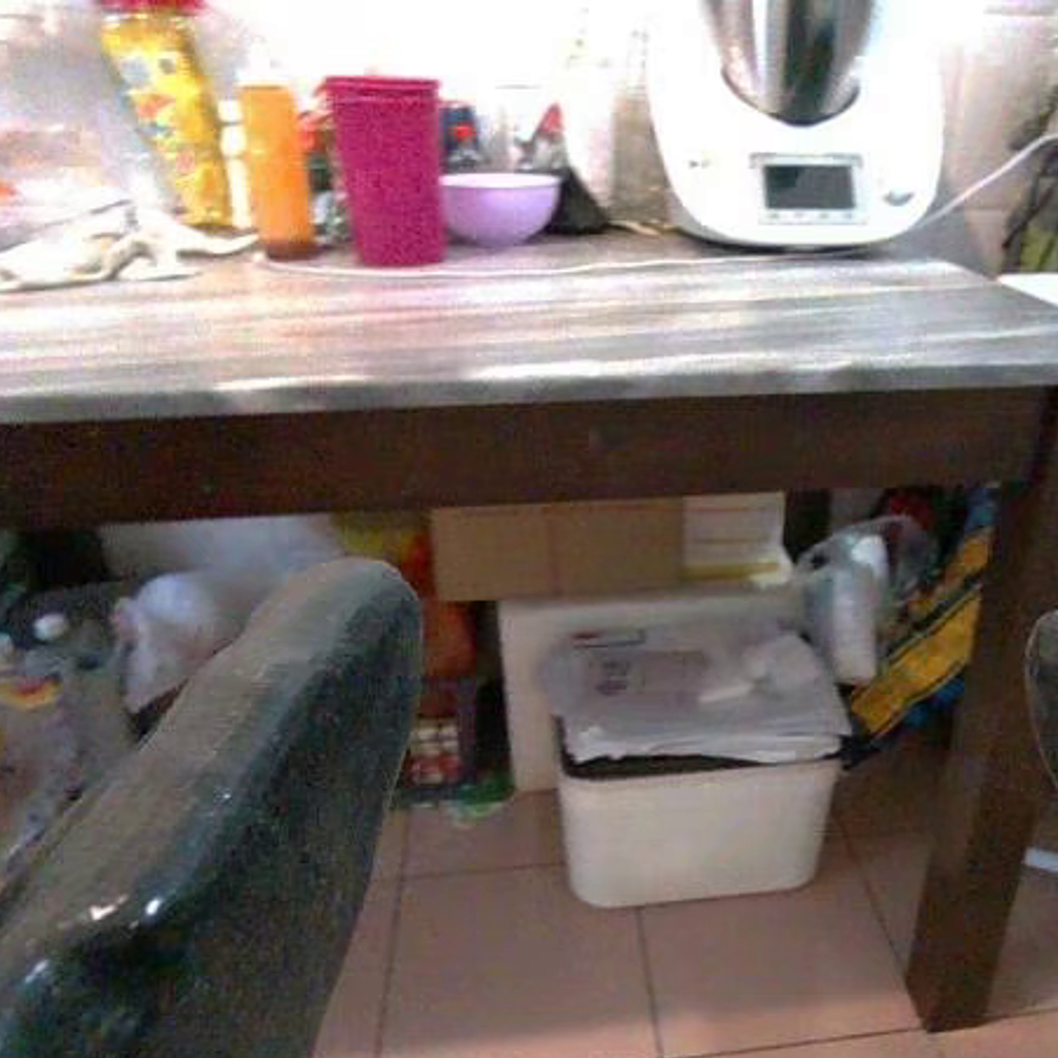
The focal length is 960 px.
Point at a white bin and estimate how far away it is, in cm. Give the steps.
Position in the image: (688, 777)
Endpoints: (563, 841), (823, 829)
Apparent size = √((823 − 563)² + (841 − 829)²) = 260 px
Real size ≈ 27.9 cm
Distance from the camera = focal length × real size / apparent size = 960 × 27.9 / 260 = 103.0 cm
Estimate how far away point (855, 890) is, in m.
1.079
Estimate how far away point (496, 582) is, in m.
1.088
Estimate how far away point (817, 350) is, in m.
0.606
